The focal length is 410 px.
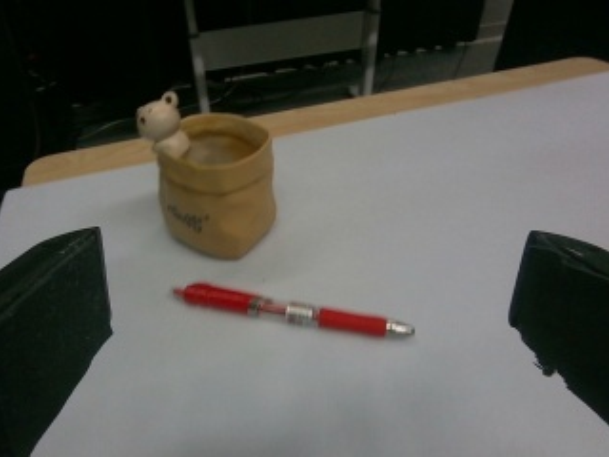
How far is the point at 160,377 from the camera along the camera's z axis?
0.715 ft

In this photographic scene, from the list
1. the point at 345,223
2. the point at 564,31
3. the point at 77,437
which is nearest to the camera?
the point at 77,437

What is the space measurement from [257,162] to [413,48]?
256.2 centimetres

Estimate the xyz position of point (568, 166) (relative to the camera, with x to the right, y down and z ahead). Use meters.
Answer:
(0.234, -0.055, 0.388)

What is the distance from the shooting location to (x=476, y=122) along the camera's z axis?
17.79 inches

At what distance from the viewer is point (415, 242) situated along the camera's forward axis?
0.31m

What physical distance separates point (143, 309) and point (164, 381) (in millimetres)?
54

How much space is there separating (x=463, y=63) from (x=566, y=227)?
2.35 metres

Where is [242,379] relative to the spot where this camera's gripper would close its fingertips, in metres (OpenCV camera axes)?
(-0.034, 0.075, 0.106)

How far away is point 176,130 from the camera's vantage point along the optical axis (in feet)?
0.83

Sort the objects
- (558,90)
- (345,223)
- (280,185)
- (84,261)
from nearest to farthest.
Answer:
(84,261)
(345,223)
(280,185)
(558,90)

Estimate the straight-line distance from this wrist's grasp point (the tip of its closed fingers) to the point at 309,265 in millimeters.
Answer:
174

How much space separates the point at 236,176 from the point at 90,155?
0.926ft

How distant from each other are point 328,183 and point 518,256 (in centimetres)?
15.4

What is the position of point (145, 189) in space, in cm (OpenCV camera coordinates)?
(-14.1, -3.5, 35.4)

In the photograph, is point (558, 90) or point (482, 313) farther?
point (558, 90)

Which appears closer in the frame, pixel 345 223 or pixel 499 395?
pixel 499 395

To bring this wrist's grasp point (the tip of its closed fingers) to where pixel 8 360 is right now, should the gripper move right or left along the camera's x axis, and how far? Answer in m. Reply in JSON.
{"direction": "left", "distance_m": 0.044}

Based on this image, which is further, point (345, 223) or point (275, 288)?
point (345, 223)

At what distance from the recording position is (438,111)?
1.555 feet

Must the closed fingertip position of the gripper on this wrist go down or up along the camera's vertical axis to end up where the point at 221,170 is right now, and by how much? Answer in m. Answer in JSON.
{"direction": "up", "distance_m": 0.041}

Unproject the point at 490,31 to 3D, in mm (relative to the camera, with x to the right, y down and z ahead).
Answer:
(1159, -1240, 2683)

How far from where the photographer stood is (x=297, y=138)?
1.395 ft

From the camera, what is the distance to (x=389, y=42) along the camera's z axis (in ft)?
7.94

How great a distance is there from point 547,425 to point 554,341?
0.16 m

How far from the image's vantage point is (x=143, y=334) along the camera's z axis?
9.37 inches

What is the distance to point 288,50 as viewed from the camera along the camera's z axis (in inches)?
70.32
